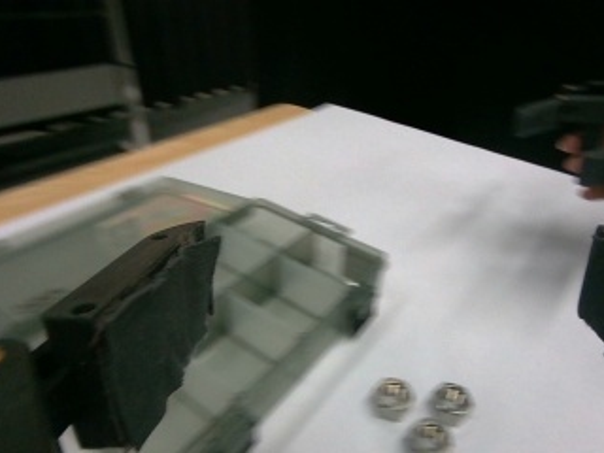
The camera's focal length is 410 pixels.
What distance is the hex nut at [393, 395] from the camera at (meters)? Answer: About 0.243 m.
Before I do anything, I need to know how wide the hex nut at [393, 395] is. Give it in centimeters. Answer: About 2.4 cm.
